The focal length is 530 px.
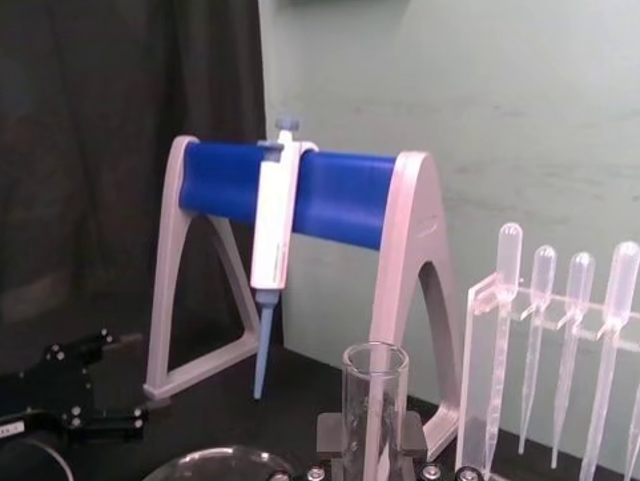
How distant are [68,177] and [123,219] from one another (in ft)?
0.351

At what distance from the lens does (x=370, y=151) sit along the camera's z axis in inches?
34.22

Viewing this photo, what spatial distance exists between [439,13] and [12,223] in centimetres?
67.2

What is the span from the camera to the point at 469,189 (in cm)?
78.1

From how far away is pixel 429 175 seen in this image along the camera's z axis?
37.5 centimetres

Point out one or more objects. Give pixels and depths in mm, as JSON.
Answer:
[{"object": "test tube", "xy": [373, 428], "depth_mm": 139}]

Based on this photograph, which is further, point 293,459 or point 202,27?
point 202,27

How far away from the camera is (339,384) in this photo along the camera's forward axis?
0.595 m

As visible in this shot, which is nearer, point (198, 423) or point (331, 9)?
point (198, 423)

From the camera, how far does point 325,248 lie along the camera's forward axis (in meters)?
0.997

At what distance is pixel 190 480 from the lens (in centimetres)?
30.5

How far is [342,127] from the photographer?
89.0 cm

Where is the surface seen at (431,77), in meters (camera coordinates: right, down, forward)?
(0.164, -0.237, 0.771)

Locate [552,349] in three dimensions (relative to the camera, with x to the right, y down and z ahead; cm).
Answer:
(34.5, 16.2, 76.2)

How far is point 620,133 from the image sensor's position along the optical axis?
63.7 cm

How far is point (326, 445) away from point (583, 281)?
0.241m

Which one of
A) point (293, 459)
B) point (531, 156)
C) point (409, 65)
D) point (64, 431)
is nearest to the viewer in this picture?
point (64, 431)

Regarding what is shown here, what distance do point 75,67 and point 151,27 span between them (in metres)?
0.131
